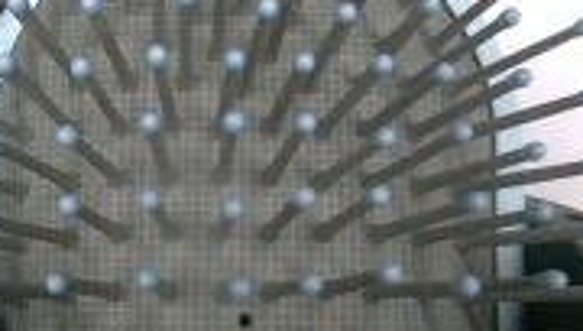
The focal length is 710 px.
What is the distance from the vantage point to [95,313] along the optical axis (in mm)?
77

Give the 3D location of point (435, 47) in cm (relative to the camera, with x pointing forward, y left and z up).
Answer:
(8.8, -1.6, 1.4)

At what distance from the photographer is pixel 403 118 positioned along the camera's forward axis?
0.086 metres

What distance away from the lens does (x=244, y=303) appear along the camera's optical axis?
8.0cm

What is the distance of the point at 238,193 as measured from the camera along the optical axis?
0.268 ft

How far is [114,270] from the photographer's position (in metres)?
0.078

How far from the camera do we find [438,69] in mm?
84

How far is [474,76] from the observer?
0.087 m

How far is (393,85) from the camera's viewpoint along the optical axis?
3.39 inches

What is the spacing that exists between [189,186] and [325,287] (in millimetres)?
19

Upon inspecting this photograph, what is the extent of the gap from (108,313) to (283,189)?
25 mm

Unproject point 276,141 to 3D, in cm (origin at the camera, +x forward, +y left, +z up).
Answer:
(8.3, 0.2, 0.3)

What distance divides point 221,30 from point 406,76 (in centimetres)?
2.2

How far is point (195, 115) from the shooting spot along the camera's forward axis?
0.271 ft

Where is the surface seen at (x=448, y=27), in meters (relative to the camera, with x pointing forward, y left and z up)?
(0.088, -0.018, 0.016)
